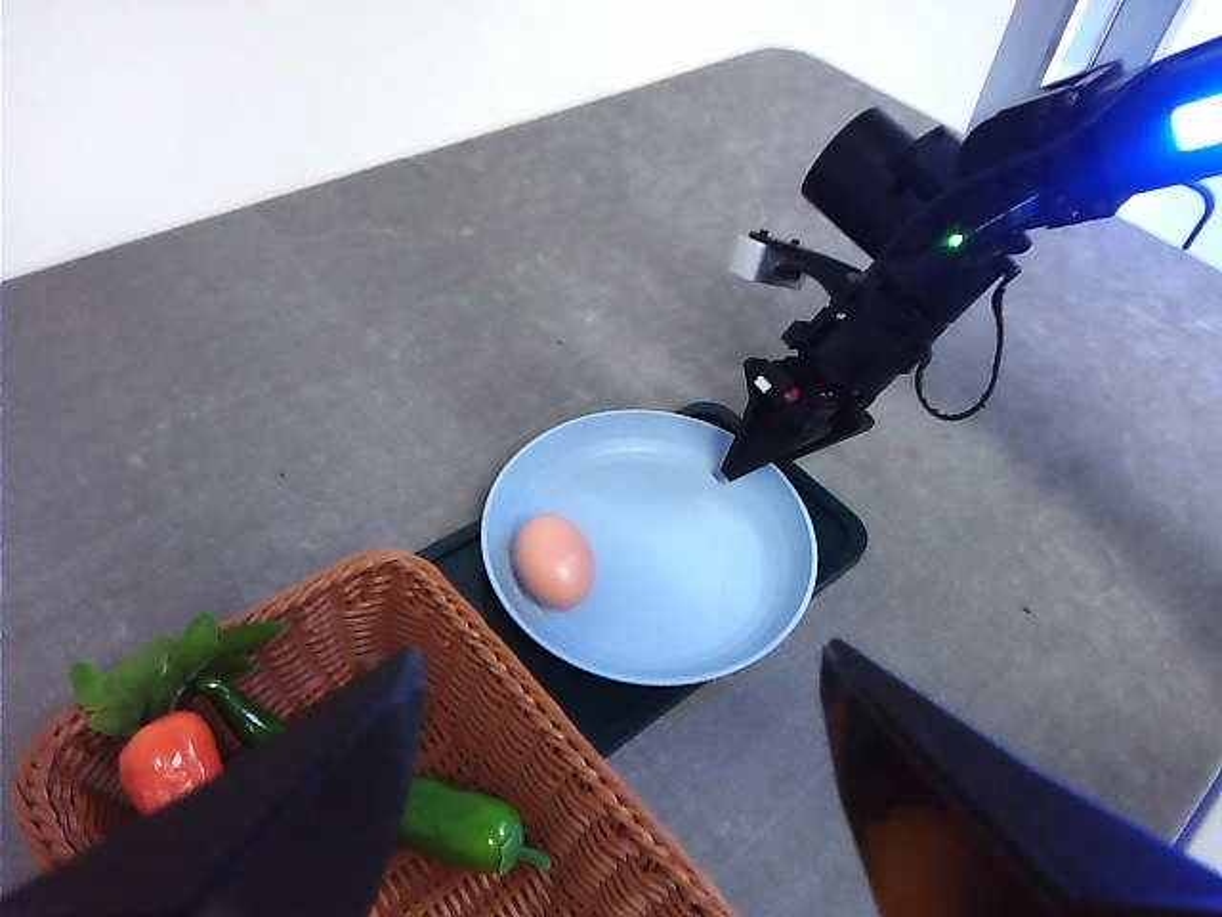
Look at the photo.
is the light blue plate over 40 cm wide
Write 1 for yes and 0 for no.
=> 0
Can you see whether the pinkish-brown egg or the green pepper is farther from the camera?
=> the pinkish-brown egg
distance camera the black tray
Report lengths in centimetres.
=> 58.6 cm
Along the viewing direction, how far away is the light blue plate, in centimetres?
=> 55.3 cm
